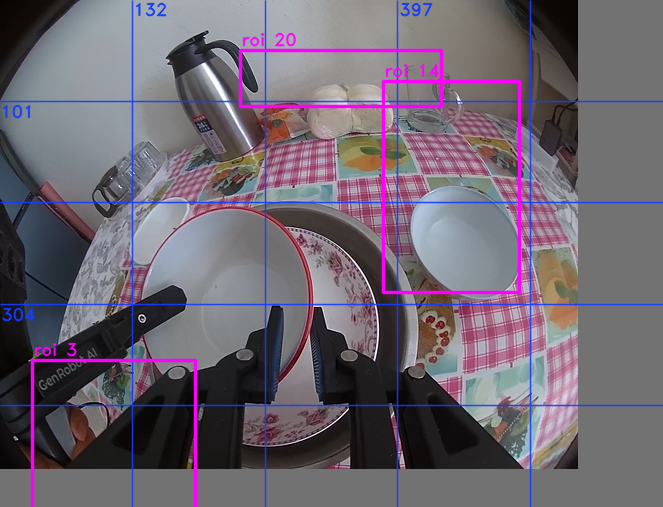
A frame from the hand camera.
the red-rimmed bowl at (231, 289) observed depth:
0.16 m.
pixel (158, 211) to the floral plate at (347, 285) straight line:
0.30 m.
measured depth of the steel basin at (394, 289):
0.14 m.
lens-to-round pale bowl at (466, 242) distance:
0.17 m.
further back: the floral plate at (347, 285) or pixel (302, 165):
Pixel (302, 165).
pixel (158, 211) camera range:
0.30 m.
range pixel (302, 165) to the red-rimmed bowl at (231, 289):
0.24 m.
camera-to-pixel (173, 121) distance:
0.49 m.
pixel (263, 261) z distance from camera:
0.15 m.
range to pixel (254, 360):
0.07 m.
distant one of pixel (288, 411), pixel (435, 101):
Pixel (435, 101).
